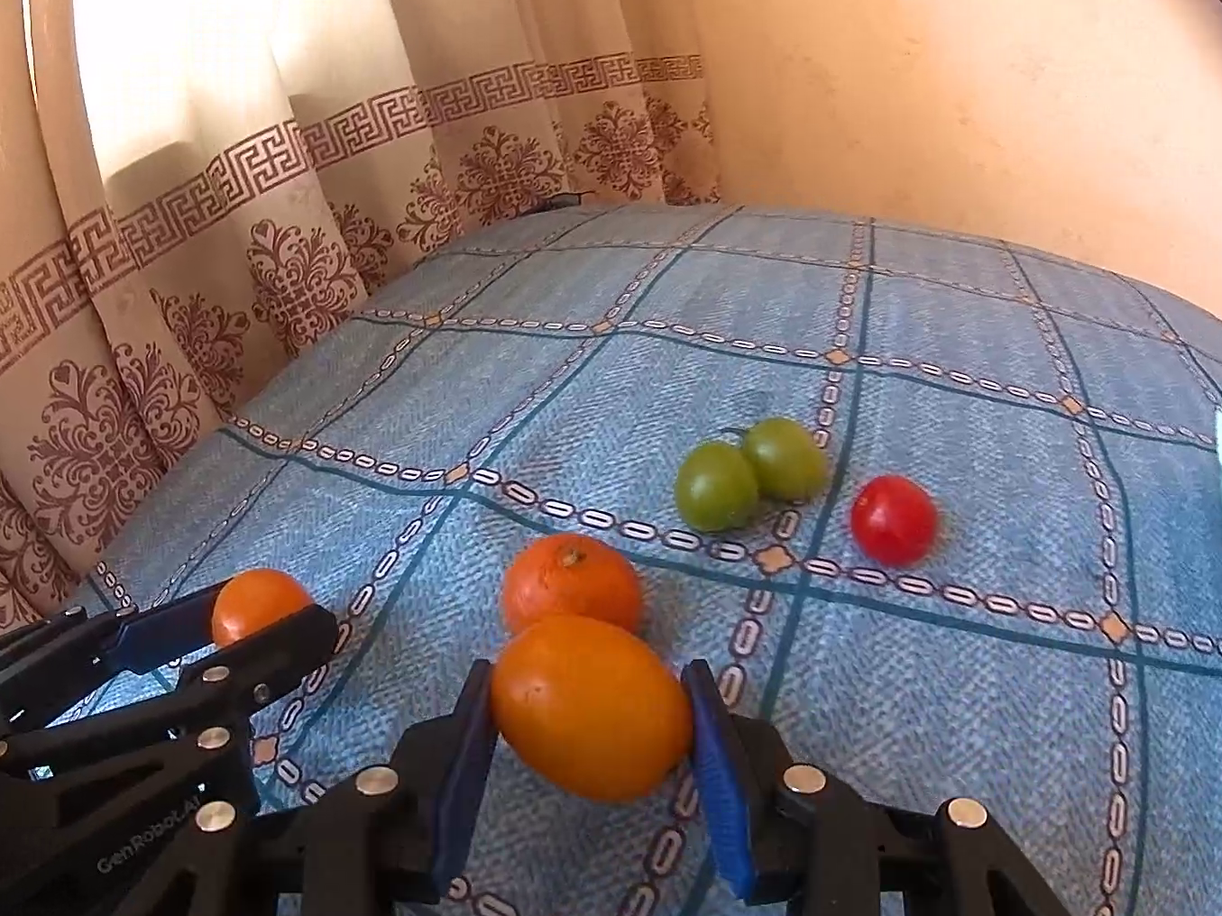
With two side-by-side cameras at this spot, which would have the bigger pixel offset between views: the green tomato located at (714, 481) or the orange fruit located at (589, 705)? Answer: the orange fruit
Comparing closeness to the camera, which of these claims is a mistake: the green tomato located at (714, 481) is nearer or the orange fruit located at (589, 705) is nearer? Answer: the green tomato is nearer
